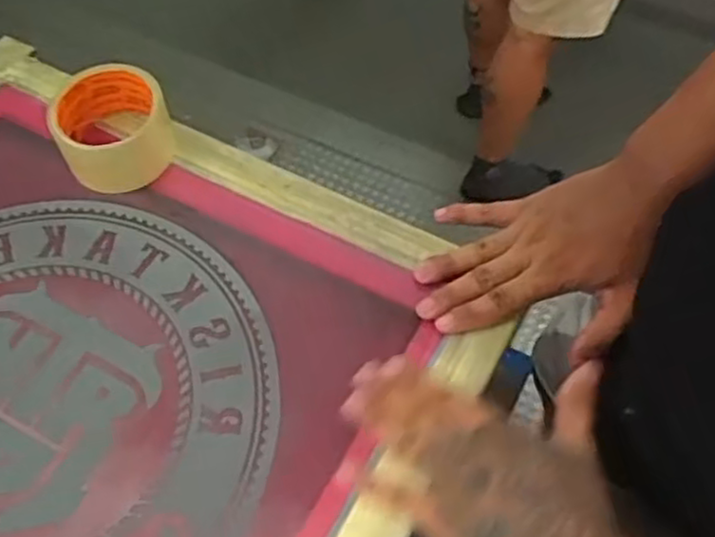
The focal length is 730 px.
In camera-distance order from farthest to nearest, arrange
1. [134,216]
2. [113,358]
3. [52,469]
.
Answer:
[134,216]
[113,358]
[52,469]

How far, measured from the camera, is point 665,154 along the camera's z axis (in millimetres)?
493

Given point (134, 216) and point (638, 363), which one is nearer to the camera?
point (638, 363)

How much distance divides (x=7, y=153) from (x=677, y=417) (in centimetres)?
54.9

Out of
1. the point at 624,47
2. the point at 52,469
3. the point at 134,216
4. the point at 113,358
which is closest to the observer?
the point at 52,469

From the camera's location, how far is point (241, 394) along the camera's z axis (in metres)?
0.490

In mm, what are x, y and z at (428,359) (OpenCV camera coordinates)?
(50, 65, 511)

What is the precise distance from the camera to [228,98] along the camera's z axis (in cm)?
190.1

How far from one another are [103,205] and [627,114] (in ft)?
5.482

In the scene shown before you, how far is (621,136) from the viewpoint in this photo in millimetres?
1935

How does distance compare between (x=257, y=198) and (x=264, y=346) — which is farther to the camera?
(x=257, y=198)

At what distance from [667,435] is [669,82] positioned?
170.1 centimetres

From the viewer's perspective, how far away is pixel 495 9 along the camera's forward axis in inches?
62.06

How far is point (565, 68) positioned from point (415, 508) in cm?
169.2

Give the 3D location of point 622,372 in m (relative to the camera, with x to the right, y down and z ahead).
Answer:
(0.186, 0.074, 0.516)

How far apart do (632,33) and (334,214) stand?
1675mm

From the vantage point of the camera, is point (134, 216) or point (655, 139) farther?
point (134, 216)

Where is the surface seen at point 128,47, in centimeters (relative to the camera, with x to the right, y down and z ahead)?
(-62.2, -59.4, 198.7)

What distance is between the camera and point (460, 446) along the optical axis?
44.8 centimetres

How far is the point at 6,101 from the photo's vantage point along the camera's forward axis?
24.58 inches

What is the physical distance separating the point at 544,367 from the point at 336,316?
503mm

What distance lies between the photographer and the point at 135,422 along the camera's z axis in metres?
0.477

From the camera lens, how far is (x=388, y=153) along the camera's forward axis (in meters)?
1.809
